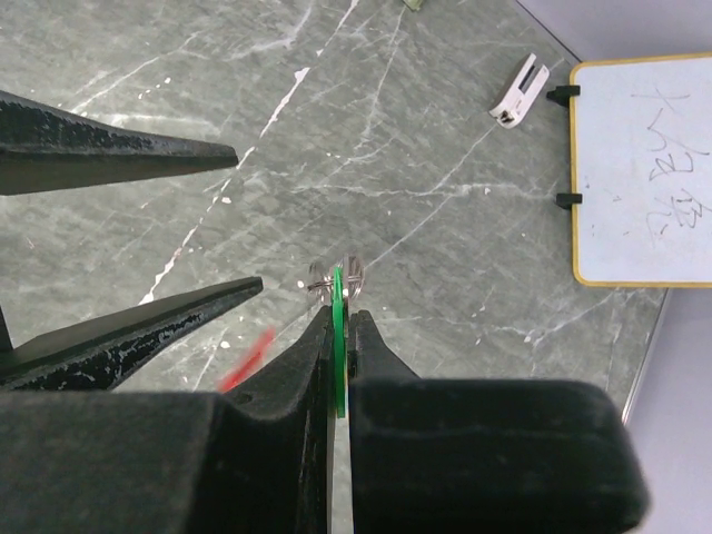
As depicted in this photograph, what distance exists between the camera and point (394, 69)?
518mm

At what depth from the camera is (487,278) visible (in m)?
0.539

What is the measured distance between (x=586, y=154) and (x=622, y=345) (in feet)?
0.894

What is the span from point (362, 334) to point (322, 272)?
349 millimetres

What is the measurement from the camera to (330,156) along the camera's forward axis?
479mm

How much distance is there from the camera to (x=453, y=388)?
3.4cm

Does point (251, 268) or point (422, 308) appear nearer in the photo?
point (251, 268)

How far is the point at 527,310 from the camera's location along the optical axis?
55.7cm

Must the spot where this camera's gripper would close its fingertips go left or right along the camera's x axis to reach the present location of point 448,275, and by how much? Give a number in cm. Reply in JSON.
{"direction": "right", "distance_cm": 10.3}

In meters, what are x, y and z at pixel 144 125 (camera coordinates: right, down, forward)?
(-0.210, -0.132, 0.413)

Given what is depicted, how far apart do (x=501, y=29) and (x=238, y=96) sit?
371mm

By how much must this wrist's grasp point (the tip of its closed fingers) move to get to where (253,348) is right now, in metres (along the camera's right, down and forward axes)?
(-0.106, 0.067, 0.281)

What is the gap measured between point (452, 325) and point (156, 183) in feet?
1.151

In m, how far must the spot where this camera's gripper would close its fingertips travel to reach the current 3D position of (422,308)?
0.361

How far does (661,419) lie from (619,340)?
0.128 metres

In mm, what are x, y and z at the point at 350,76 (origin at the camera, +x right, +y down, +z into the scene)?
(-15, -214, 497)

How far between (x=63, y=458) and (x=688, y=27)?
736 mm

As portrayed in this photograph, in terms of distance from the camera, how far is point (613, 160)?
56.4cm

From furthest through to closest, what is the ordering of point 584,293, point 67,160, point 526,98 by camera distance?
point 584,293 > point 526,98 > point 67,160

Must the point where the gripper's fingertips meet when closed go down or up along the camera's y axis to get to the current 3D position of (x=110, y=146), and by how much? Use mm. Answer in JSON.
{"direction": "up", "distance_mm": 47}

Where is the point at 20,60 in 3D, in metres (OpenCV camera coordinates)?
(-0.303, -0.179, 0.382)

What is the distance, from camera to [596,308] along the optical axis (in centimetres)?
60.1

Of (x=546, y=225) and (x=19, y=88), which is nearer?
(x=19, y=88)

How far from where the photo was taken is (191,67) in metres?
0.434

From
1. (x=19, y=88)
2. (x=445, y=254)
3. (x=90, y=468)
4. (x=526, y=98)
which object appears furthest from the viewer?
(x=526, y=98)

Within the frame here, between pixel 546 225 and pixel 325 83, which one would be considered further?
pixel 546 225

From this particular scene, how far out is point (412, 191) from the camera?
0.512 m
